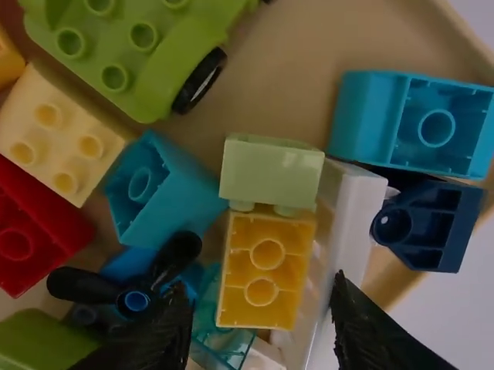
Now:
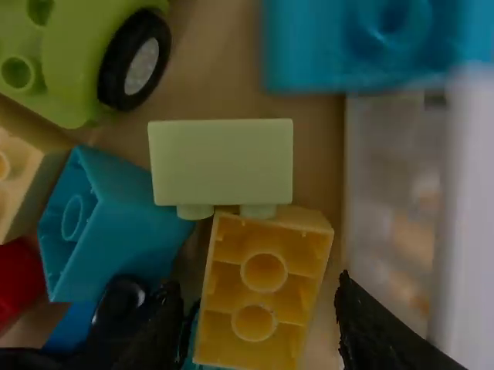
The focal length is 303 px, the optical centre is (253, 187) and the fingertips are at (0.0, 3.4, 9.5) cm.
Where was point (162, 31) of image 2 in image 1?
[223, 61]
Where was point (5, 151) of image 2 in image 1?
[100, 137]
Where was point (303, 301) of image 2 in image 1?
[295, 274]
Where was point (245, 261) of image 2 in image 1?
[253, 247]
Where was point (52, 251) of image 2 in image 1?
[120, 206]
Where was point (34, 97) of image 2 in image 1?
[119, 96]
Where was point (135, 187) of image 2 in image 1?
[190, 168]
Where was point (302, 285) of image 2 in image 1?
[293, 262]
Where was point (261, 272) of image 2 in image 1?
[264, 255]
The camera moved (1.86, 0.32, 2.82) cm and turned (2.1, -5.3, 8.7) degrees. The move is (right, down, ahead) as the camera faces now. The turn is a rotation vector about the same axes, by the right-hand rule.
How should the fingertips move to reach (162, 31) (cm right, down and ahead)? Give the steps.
Match in image 1: (223, 61)
Lens distortion: small
Without the rotation = (223, 61) rotated by (-2.1, 5.3, -8.7) degrees = (234, 78)
Shift in x = 234 − 162 = 72 px
Pixels from centre = 234 − 253 = -19 px
Depth = (focal length × move right − pixels from centre × move ahead) / shift = (303 × 1.86 − (-19) × 2.82) / 72 = (563.58 − (-53.58)) / 72 = 617.16 / 72 = 8.6 cm
Right of the camera = (x − centre x) × depth / focal length = (162 − 253) × 8.6 / 303 = -2.6 cm
Down from the camera = (y − centre y) × depth / focal length = (31 − 187) × 8.6 / 303 = -4.4 cm
Offset = (right, down, depth) − fingertips = (-2.6, -4.4, 8.6) − (0.0, 3.4, 9.5) = (-2.6, -7.8, -0.9) cm
Between the fingers? no
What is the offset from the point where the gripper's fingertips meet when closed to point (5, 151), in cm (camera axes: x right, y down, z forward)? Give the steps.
Match in image 1: (100, 137)
Lens distortion: small
Without the rotation = (100, 137) rotated by (-2.1, 5.3, -8.7) degrees = (130, 171)
Shift in x = 130 − 5 = 125 px
Pixels from centre = 130 − 253 = -123 px
Depth = (focal length × move right − pixels from centre × move ahead) / shift = (303 × 1.86 − (-123) × 2.82) / 125 = (563.58 − (-346.86)) / 125 = 910.44 / 125 = 7.3 cm
Right of the camera = (x − centre x) × depth / focal length = (5 − 253) × 7.3 / 303 = -6.0 cm
Down from the camera = (y − centre y) × depth / focal length = (151 − 187) × 7.3 / 303 = -0.9 cm
Offset = (right, down, depth) − fingertips = (-6.0, -0.9, 7.3) − (0.0, 3.4, 9.5) = (-6.0, -4.3, -2.2) cm
Between the fingers? no
